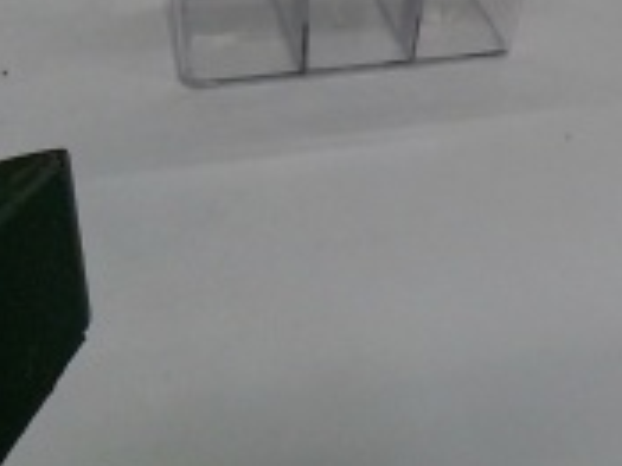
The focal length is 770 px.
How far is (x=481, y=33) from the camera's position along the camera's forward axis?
0.282m

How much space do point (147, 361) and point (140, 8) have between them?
159mm

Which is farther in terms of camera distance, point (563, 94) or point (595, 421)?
point (563, 94)

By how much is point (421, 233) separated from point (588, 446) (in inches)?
3.04

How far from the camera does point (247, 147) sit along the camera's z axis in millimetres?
255

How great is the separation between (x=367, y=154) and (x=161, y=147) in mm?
66

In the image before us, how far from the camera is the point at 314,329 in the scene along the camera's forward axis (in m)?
0.209

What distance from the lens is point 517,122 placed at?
0.266 metres

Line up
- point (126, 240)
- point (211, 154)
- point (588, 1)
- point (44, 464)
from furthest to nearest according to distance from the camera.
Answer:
point (588, 1) > point (211, 154) > point (126, 240) > point (44, 464)

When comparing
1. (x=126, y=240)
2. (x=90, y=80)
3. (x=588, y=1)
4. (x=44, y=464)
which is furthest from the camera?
(x=588, y=1)

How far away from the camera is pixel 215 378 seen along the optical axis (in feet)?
0.653

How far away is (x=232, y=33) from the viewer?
26.5 cm

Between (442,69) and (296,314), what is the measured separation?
12.4 cm

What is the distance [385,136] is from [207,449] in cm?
12.1

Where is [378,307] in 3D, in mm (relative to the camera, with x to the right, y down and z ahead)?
(19, 20, 213)

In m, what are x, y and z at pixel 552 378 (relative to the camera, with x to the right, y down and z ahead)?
(0.064, 0.038, 0.200)

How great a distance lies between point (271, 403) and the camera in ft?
0.639

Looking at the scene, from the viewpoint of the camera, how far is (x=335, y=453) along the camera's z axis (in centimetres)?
18.6

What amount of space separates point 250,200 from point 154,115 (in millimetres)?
51

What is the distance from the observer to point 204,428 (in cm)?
19.0

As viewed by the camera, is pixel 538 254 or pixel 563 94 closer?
pixel 538 254

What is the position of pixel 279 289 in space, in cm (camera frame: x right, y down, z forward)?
(-0.8, 1.5, 21.7)

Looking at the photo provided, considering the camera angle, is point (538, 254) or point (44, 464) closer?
point (44, 464)
